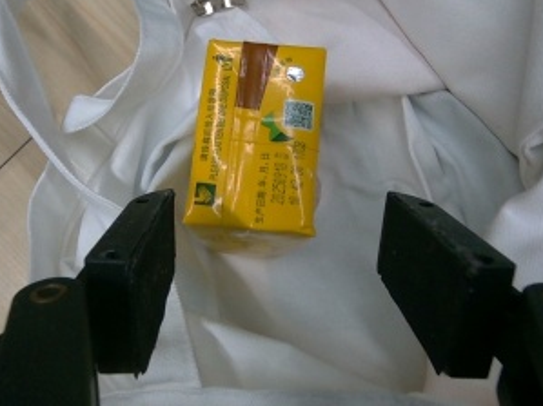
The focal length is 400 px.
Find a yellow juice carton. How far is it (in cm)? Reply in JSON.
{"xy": [251, 200], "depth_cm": 12.0}
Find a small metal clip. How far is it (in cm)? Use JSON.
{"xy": [206, 6], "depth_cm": 23.8}
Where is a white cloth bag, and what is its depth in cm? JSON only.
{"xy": [473, 120], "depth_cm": 20.3}
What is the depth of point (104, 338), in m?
0.071
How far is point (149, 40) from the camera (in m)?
0.182
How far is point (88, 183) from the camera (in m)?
0.215
